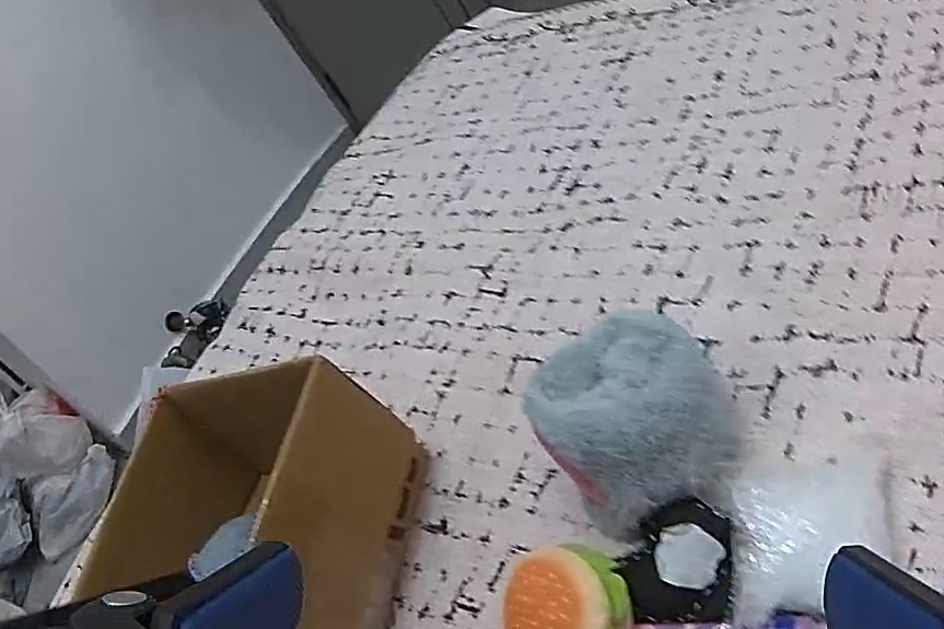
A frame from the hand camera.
Q1. Not the length, the width: how wide is the fluffy blue toy in centimeters?
A1. 7.5 cm.

Q2. Give an estimate of the distance between the cardboard box located at 291,443 and the fluffy blue toy located at 631,408. Report lengths in centimeters.
A2. 15.9 cm.

